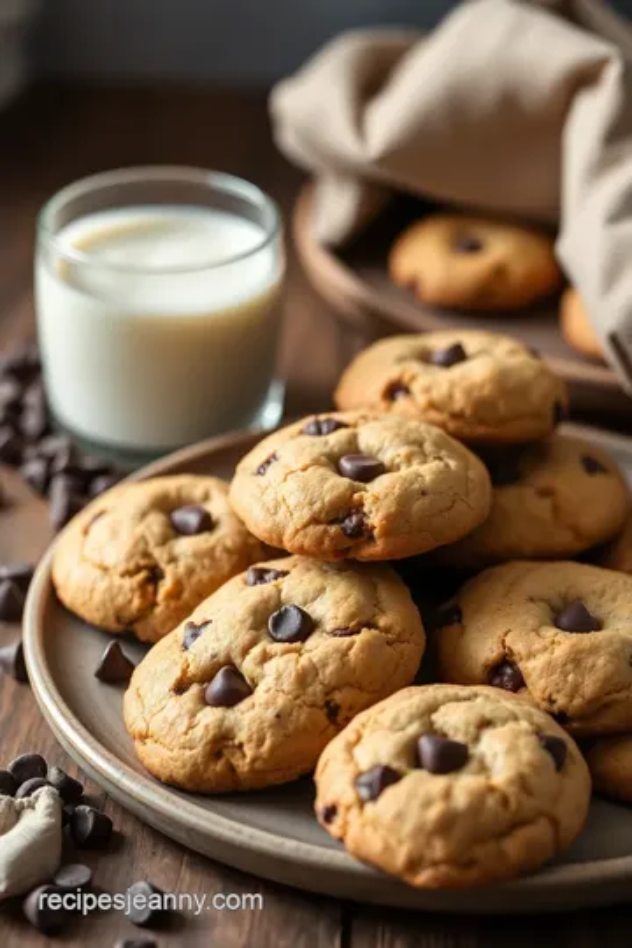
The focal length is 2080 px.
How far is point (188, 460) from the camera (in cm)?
59.8
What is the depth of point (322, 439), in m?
0.526
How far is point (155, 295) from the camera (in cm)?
61.2
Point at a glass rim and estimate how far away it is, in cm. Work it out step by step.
Pixel: (157, 176)
Edge pixels: (37, 218), (278, 208)
Size in the image = sqrt((278 - 37)^2 + (218 - 208)^2) = 241 px
Physical size ≈ 7.5 cm
Distance from the camera = focal length * physical size / size in the image = 2080 * 7.5 / 241 = 64.7 cm
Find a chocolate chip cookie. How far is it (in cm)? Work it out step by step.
Pixel: (272, 673)
Edge pixels: (139, 754), (406, 592)
Size in the image = sqrt((406 - 139)^2 + (754 - 592)^2) = 312 px
Physical size ≈ 7.4 cm
Distance from the camera = focal length * physical size / size in the image = 2080 * 7.4 / 312 = 49.3 cm
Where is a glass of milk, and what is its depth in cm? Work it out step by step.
Pixel: (158, 308)
Edge pixels: (155, 455), (165, 167)
Size in the image = sqrt((165 - 155)^2 + (455 - 167)^2) = 288 px
Physical size ≈ 8.7 cm
Distance from the camera = focal length * physical size / size in the image = 2080 * 8.7 / 288 = 62.8 cm
